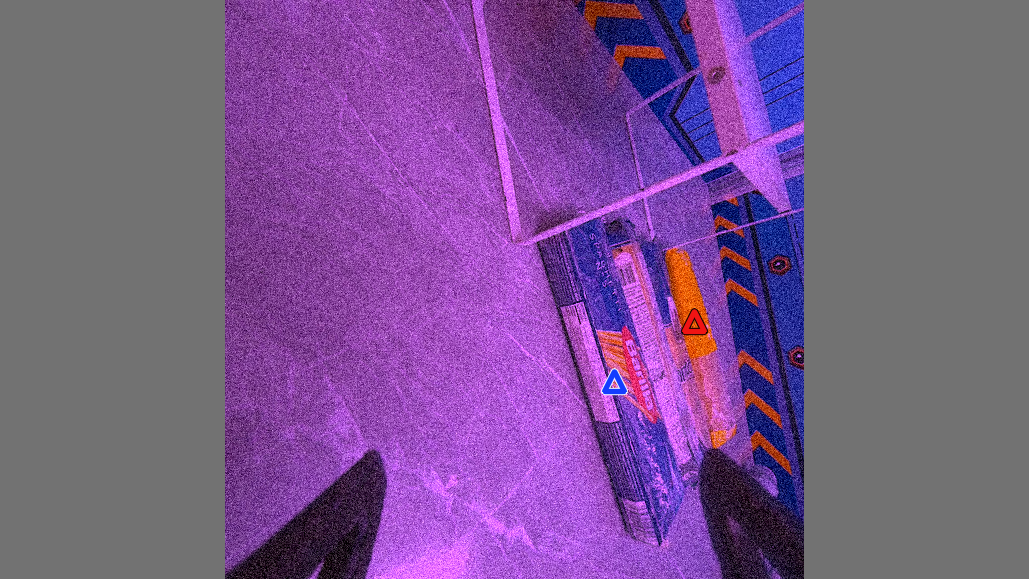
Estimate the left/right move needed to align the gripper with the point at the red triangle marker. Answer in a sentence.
The left-right offset of the point at the red triangle marker with respect to the end effector is 22.0 cm to the right.

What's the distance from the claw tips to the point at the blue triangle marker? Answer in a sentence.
Distance from the claw tips to the point at the blue triangle marker is estimated at 18.6 cm.

